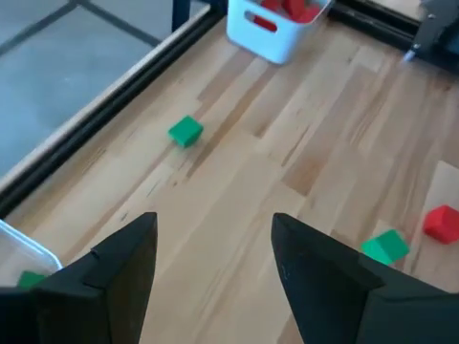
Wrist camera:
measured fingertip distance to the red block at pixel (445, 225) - 0.382 meters
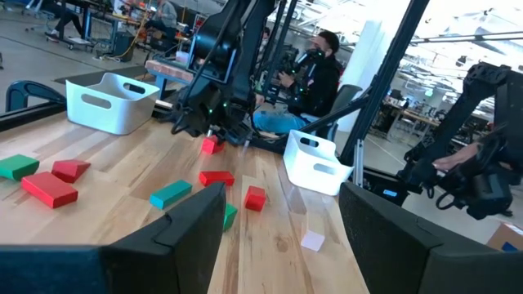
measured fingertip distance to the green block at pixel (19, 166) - 0.398 meters
